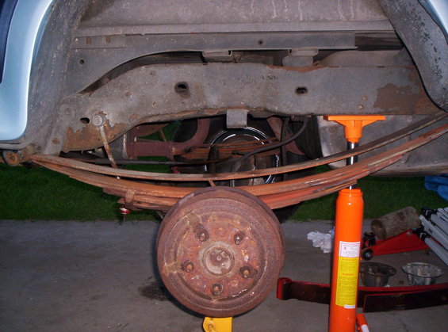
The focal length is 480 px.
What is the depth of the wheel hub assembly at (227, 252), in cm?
116.5
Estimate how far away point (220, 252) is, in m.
1.109
